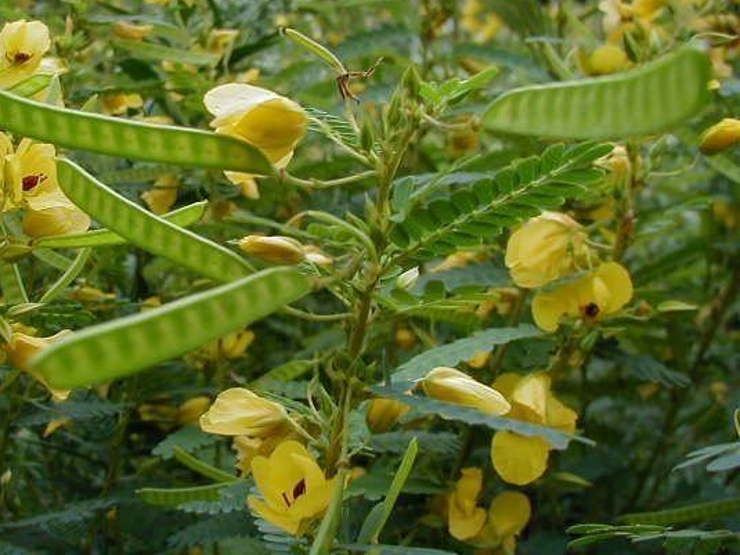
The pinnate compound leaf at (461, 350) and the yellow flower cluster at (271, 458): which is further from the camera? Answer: the pinnate compound leaf
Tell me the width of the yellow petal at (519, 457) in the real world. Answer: 0.5 inches
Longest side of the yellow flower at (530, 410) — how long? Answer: 1.0 inches
